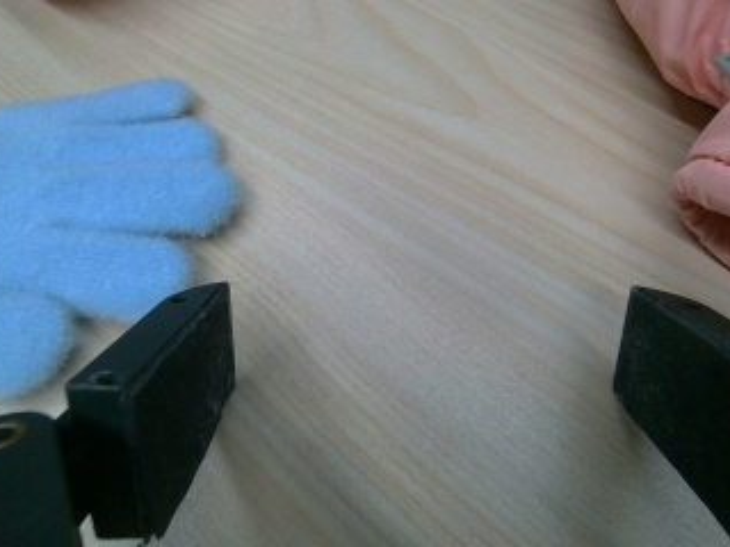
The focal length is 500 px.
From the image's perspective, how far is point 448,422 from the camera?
9.8cm

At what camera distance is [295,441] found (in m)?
0.10

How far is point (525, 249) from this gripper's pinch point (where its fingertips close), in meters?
0.03

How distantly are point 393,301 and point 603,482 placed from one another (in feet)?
0.18

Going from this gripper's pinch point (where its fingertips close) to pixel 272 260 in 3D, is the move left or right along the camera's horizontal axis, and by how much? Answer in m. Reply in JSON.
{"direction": "left", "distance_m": 0.033}

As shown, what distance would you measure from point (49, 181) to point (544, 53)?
0.468 ft

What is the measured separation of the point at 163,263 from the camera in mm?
109

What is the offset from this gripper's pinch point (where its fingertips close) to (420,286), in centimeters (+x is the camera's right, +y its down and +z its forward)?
(0.2, -0.4, 0.1)

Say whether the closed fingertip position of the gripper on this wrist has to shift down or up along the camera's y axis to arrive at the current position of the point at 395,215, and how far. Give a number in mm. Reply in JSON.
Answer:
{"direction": "up", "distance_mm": 21}

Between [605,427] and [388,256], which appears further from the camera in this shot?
[388,256]

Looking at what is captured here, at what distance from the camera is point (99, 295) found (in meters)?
0.11

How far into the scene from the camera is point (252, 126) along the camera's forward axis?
139 millimetres

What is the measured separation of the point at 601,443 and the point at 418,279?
50mm

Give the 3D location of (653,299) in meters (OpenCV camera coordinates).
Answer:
(0.045, 0.004, 0.077)

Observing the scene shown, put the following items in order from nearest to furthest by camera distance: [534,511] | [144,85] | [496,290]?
[534,511], [496,290], [144,85]

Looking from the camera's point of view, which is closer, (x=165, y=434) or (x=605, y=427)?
(x=165, y=434)

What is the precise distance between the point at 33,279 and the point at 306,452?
0.07 m

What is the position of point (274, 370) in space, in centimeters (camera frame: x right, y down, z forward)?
(-1.9, 2.0, 10.4)

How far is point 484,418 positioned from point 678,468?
0.116 ft

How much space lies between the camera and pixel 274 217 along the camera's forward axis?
12.3 centimetres

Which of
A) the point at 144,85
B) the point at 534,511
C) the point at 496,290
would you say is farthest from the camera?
the point at 144,85

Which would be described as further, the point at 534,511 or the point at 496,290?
the point at 496,290

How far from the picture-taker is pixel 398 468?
3.71 inches

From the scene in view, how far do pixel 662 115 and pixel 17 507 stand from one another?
0.16 metres

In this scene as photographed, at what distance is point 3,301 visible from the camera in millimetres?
104

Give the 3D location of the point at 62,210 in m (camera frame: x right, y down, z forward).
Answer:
(-0.069, -0.014, 0.113)

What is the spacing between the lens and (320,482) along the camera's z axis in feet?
0.31
